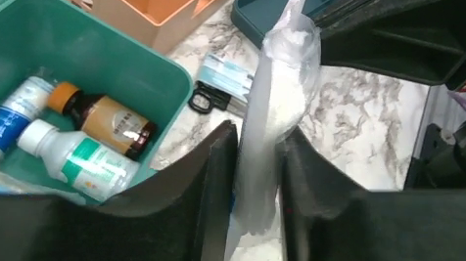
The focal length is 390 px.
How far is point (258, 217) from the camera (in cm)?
14.1
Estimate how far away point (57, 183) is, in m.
0.34
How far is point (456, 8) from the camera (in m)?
0.18
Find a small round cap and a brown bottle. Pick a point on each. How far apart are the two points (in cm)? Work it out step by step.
Small round cap: at (34, 133), depth ~ 32.6 cm
Brown bottle: at (96, 114), depth ~ 35.5 cm
Gap in the image plane ~ 4.3 cm
Depth gap = 35.5 - 32.6 = 2.9 cm
Distance = sqrt(gap in the image plane**2 + depth gap**2) = sqrt(4.3**2 + 2.9**2) = 5.2 cm
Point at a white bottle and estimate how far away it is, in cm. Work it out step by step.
Location: (76, 160)
Edges: (63, 181), (88, 137)
Size in pixels = sqrt((88 - 63)**2 + (181 - 137)**2) = 51 px
Real size ~ 4.1 cm
Depth = focal length * real size / size in pixels = 390 * 4.1 / 51 = 31.4 cm
